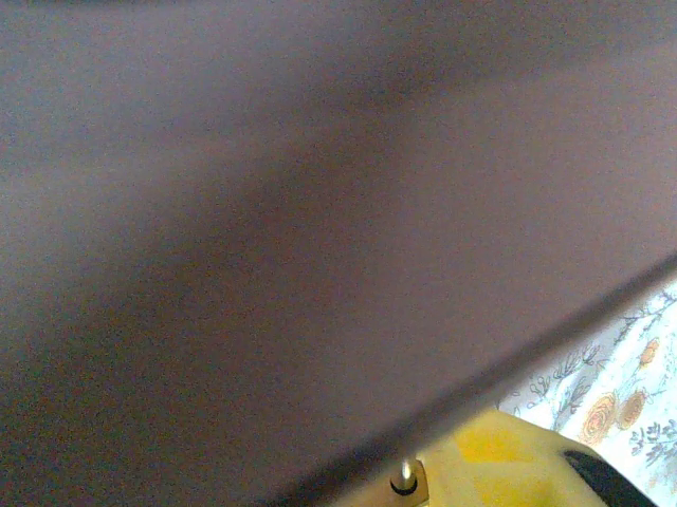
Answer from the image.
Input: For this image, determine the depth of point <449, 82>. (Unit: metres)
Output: approximately 0.119 meters
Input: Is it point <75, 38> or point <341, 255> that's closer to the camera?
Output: point <75, 38>
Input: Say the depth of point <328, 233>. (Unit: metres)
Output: approximately 0.110 meters
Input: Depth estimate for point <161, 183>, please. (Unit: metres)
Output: approximately 0.087 meters
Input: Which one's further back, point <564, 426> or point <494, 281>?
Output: point <564, 426>
